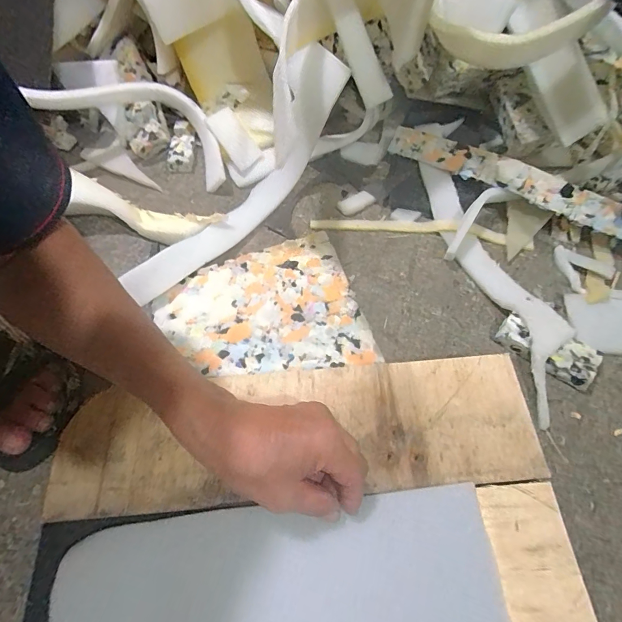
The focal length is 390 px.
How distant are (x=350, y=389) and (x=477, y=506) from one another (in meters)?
0.14

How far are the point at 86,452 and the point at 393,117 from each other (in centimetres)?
61.3

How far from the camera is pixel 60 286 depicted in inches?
10.81

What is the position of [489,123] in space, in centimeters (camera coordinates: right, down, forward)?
(27.9, -29.3, 60.3)

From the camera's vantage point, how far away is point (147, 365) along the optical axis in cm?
26.8

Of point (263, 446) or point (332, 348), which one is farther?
point (332, 348)

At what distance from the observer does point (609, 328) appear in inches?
17.52

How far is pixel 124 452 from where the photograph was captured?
33.6 centimetres

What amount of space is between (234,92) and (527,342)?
525 millimetres

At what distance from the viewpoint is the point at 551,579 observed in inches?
11.20

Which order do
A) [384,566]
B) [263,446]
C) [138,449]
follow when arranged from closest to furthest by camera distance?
[263,446]
[384,566]
[138,449]

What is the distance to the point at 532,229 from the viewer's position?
50.5 cm

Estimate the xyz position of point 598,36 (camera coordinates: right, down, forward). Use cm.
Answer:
(35.2, -33.6, 47.2)

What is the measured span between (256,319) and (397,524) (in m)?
0.24

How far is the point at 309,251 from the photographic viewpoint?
465 mm

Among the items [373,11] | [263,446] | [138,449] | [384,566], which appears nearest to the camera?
[263,446]

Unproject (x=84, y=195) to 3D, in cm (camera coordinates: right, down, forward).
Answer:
(-28.7, -14.6, 49.0)

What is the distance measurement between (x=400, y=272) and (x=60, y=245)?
36.2 centimetres

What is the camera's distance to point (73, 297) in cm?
27.6

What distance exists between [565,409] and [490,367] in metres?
0.12

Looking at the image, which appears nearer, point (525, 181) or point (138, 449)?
point (138, 449)

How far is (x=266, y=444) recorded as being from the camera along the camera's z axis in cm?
25.6

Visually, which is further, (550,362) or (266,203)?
(266,203)
